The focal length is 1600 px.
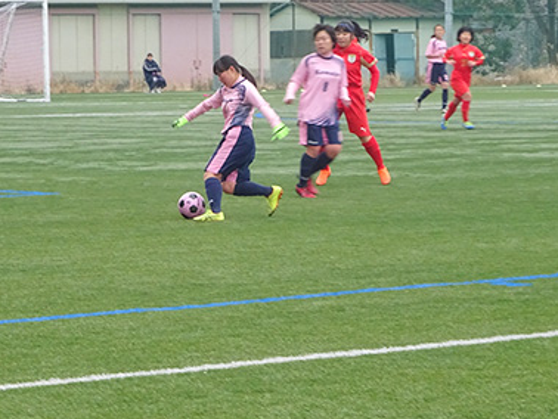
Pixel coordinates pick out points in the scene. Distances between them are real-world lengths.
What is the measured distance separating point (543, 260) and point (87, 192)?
7.05m

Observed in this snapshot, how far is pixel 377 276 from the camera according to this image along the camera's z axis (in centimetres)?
1020

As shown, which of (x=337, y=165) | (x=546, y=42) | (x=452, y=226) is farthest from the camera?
(x=546, y=42)

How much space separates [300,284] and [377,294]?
2.16 feet

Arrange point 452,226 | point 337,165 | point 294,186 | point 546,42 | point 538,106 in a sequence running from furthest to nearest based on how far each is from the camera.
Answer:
point 546,42 > point 538,106 > point 337,165 > point 294,186 > point 452,226

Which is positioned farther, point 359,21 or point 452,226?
point 359,21

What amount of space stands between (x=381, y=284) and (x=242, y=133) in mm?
4282

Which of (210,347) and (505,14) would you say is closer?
(210,347)

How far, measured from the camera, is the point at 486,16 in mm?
60177

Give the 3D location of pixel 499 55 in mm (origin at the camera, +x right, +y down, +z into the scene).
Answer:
(8339, -5830, 60676)

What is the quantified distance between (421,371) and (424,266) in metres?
3.55

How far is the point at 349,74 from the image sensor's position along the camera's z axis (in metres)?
20.6

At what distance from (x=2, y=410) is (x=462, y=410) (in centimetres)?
185

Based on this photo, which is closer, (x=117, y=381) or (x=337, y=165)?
(x=117, y=381)

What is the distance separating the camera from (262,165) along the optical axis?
67.0 feet

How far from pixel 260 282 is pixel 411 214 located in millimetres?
4292

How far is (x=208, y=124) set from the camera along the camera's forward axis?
32308 millimetres

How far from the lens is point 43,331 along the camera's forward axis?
8.30 metres

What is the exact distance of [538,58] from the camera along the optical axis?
60.8 meters

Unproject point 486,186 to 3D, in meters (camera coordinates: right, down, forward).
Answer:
(2.18, -0.24, 16.86)

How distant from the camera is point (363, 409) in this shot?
6.39 meters

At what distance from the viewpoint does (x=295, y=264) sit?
1081cm

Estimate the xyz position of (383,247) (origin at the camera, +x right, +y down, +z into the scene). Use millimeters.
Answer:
(763, 276, 11735)
